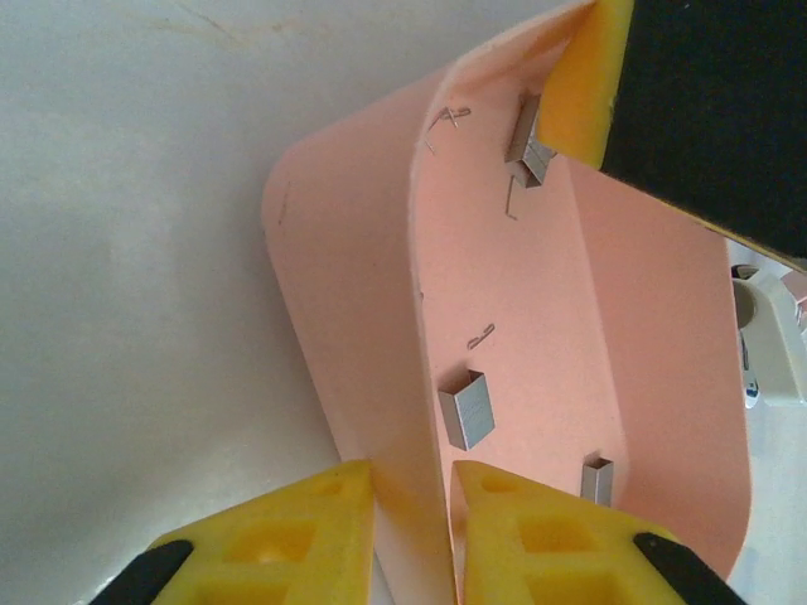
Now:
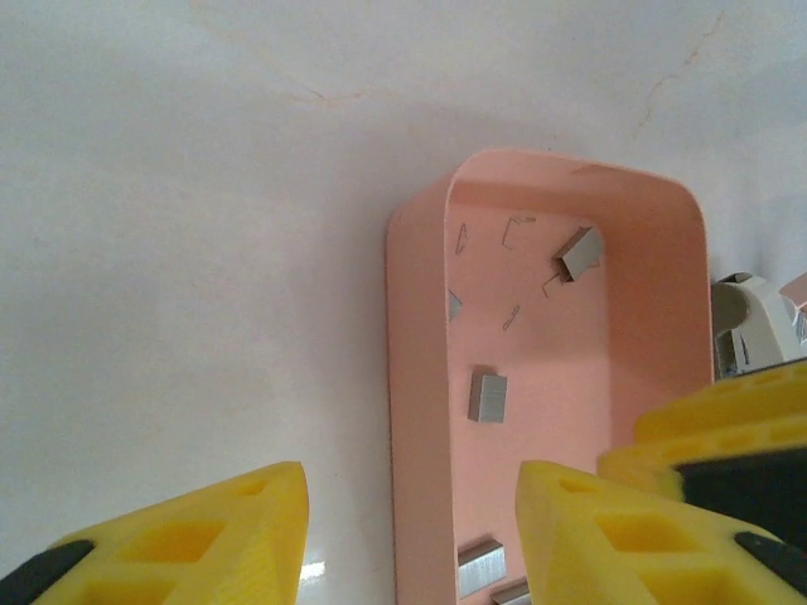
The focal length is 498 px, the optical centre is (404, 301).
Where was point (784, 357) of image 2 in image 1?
[790, 362]
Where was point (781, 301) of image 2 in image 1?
[789, 301]
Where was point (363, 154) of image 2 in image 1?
[287, 122]
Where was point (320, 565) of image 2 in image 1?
out of view
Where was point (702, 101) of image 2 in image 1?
hidden
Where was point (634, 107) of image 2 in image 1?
hidden
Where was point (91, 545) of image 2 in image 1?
on the gripper
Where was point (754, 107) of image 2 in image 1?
hidden
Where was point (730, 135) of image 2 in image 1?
hidden
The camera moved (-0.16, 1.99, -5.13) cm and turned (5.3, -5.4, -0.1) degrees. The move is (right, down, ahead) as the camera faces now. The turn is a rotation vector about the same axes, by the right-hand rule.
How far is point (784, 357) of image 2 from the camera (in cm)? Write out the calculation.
Match in image 1: (790, 362)
Lens distortion: small
Corrected for the turn = (790, 362) rotated by (-5.3, 5.4, 0.1) degrees = (879, 418)
Shift in x = 879 − 784 = 95 px
Pixels from centre = 879 − 404 = 475 px
Depth = (focal length × move right − pixels from centre × move ahead) / shift = (498 × (-0.16) − 475 × (-5.13)) / 95 = (-79.68 − (-2436.75)) / 95 = 2357.07 / 95 = 24.8 cm
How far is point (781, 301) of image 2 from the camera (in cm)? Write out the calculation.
Match in image 1: (789, 301)
Lens distortion: small
Corrected for the turn = (789, 301) rotated by (-5.3, 5.4, 0.1) degrees = (872, 350)
Shift in x = 872 − 781 = 91 px
Pixels from centre = 872 − 404 = 468 px
Depth = (focal length × move right − pixels from centre × move ahead) / shift = (498 × (-0.16) − 468 × (-5.13)) / 91 = (-79.68 − (-2400.84)) / 91 = 2321.16 / 91 = 25.5 cm
